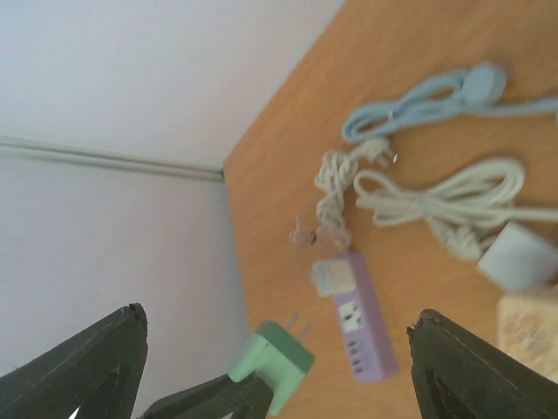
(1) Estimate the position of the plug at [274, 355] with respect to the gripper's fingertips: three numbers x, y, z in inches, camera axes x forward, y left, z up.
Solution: (4.8, 0.1, -2.4)
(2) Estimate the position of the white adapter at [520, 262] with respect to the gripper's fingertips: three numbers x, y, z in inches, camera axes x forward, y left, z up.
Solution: (7.6, -8.1, -0.5)
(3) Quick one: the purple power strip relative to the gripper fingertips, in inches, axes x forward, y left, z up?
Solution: (12.2, -4.5, -5.8)
